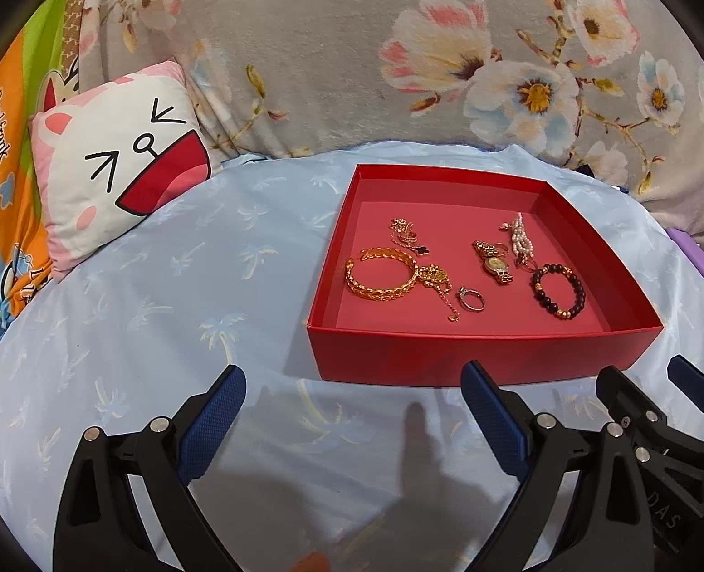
What's the distance from my viewpoint to the spot at (323, 359)? Answer: roughly 0.140 meters
How long would a straight line from the spot at (131, 149) to the spot at (523, 307) be? Answer: roughly 0.536 meters
From where this photo was taken, how far away is the spot at (131, 149)? Answer: roughly 0.290 meters
